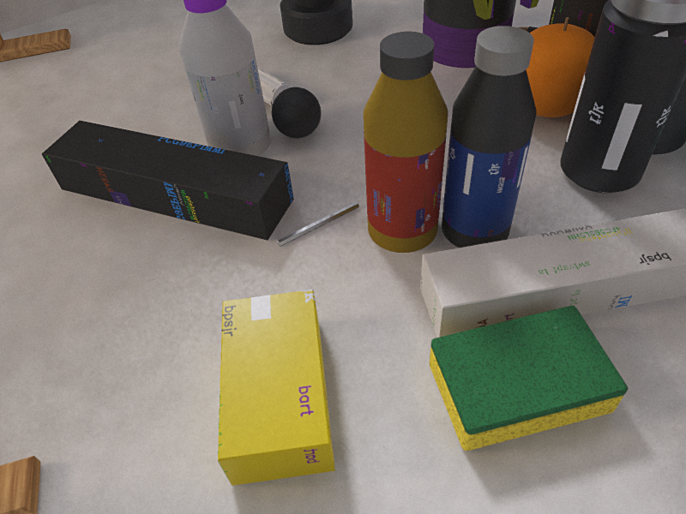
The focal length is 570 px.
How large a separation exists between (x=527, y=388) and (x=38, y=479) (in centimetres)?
26.6

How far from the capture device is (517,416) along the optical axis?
28.7 centimetres

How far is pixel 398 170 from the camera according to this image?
346 mm

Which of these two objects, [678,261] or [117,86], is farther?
[117,86]

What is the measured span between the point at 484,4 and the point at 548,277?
16.9 cm

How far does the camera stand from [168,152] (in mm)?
433

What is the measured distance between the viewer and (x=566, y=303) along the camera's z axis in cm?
34.3

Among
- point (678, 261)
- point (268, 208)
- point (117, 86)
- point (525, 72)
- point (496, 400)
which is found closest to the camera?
point (496, 400)

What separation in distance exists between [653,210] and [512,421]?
22.4cm

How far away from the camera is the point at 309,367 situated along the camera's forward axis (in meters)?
0.305

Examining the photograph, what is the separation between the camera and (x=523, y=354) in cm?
31.1

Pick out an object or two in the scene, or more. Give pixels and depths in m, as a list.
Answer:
- box [173, 177]: 0.413 m
- sponge [524, 377]: 0.301 m
- bottle [490, 140]: 0.327 m

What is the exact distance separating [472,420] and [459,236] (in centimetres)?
14.5

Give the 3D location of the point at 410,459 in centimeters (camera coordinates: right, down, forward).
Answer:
(3.6, 10.8, 30.3)

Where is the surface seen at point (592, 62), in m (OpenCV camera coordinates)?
(0.165, -0.128, 0.374)

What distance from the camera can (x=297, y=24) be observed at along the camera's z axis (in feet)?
1.943

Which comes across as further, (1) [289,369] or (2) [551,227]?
(2) [551,227]

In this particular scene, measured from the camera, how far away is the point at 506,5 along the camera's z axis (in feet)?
1.715
